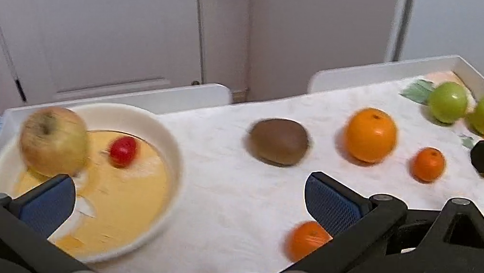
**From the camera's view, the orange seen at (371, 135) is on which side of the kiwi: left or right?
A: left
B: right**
B

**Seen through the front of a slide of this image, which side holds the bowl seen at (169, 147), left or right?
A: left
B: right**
A

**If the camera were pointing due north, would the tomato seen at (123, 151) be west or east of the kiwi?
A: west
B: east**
A

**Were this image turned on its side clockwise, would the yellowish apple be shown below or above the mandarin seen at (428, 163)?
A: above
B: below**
A

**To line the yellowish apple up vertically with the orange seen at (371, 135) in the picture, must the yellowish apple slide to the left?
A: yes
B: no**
B

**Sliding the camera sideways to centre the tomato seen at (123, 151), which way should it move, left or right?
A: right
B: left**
B

